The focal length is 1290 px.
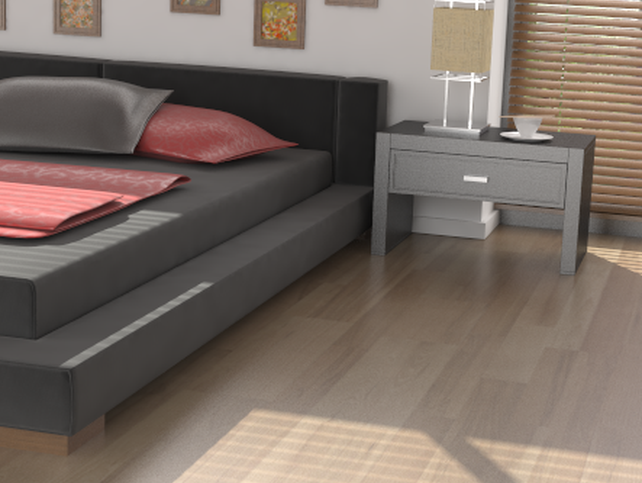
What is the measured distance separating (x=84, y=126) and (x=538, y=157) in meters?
1.48

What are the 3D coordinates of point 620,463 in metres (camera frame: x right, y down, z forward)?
(0.62, 0.45, 2.62)

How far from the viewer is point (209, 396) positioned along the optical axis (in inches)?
116

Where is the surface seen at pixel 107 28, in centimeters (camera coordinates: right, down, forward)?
(-82, -83, 502)

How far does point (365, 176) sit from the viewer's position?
4.63 metres

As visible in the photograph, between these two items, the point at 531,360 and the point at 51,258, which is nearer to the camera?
the point at 51,258

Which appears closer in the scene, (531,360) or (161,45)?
(531,360)

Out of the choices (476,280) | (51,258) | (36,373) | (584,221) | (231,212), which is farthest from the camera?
(584,221)

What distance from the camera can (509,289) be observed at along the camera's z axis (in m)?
4.00

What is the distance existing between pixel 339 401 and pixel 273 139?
160 cm

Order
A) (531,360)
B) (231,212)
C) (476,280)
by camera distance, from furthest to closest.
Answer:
(476,280)
(231,212)
(531,360)

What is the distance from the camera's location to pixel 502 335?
3495 millimetres

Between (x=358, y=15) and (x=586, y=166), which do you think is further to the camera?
(x=358, y=15)

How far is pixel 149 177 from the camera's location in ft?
12.1

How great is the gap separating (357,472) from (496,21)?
2501 millimetres

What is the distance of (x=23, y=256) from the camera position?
289 cm

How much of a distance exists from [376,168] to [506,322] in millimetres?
927

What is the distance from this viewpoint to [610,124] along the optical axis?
15.7ft

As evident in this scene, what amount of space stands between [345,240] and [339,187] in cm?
37

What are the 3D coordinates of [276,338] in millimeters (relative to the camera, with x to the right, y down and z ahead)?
(-116, 255, 3405)

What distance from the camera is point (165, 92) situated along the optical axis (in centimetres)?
449

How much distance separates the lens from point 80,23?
5052 mm

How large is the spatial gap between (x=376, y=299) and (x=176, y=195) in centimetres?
67
